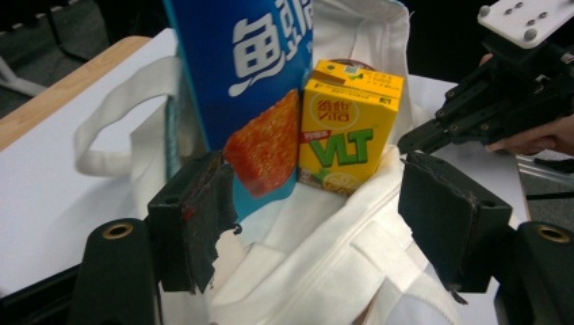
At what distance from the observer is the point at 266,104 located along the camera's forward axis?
18.2 centimetres

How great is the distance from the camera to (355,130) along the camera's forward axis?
0.210 metres

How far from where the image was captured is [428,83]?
0.387 meters

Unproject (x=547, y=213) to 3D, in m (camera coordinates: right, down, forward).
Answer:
(0.901, 0.174, 1.008)

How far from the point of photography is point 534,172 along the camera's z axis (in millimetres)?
1138

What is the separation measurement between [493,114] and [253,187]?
19.9 cm

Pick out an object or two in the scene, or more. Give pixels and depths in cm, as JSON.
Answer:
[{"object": "blue snack pouch", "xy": [230, 67], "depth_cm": 14.9}, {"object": "white tote bag", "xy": [325, 264], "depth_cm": 16.5}, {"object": "yellow drink carton", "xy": [348, 127], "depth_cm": 21.1}]

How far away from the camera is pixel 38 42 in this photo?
1.642 metres

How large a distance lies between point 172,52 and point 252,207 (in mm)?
305

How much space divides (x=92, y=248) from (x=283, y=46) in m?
0.147

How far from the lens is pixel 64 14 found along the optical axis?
6.156 ft

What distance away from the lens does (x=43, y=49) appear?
1601 millimetres

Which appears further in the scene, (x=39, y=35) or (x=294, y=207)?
(x=39, y=35)

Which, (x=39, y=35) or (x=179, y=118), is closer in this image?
(x=179, y=118)

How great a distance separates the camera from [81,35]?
1.700m

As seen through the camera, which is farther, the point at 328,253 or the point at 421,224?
the point at 328,253

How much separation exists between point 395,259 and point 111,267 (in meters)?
0.158

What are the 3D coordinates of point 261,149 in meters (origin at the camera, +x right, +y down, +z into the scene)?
(-0.017, -0.009, 0.202)
